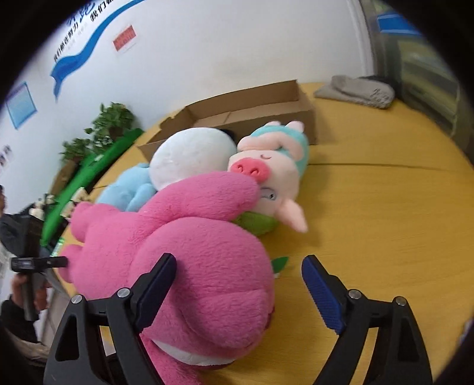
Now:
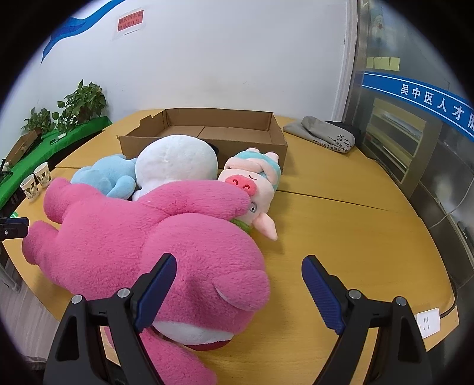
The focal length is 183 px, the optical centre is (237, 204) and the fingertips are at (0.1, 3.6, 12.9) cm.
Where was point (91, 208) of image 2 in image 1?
[101, 226]
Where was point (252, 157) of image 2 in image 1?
[267, 133]
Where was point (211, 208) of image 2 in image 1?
[206, 208]
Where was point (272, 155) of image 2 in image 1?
[295, 124]
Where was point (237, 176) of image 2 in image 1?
[243, 160]
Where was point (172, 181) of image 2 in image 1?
[175, 181]
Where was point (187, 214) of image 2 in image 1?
[180, 220]
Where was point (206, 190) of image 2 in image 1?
[200, 186]
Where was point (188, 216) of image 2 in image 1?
[178, 223]
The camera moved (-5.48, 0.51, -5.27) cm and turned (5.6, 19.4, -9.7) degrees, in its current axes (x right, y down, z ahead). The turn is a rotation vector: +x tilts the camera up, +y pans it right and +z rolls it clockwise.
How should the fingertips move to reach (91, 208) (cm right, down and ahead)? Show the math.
In image 1: (101, 226)
Lens distortion: too large to triangulate
Depth ≈ 15.8 cm
Right of the camera ≈ -16.6 cm
Down from the camera ≈ 0.4 cm
Offset = (right, down, depth) − fingertips = (-16.6, 0.4, 15.8) − (0.1, 3.6, 12.9) = (-16.7, -3.2, 2.9) cm
Between the fingers? no
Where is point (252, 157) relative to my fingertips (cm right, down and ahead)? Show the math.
In image 1: (267, 133)
Lens distortion: small
Corrected for the turn = (267, 133) rotated by (-5.6, -19.4, 9.7) degrees = (214, 154)
Parallax in x = 214 − 252 = -38 px
Pixels from centre = 214 − 237 = -23 px
Depth = (focal length × move right − pixels from centre × move ahead) ÷ parallax = (183 × (-5.48) − (-23) × (-5.27)) ÷ (-38) = (-1002.84 − 121.21) ÷ (-38) = -1124.05 ÷ (-38) = 29.6 cm
Right of the camera = (x − centre x) × depth ÷ focal length = (252 − 237) × 29.6 ÷ 183 = 2.4 cm
Down from the camera = (y − centre y) × depth ÷ focal length = (157 − 204) × 29.6 ÷ 183 = -7.6 cm
Offset = (right, down, depth) − fingertips = (2.4, -7.6, 29.6) − (0.1, 3.6, 12.9) = (2.3, -11.2, 16.7) cm
Between the fingers? no
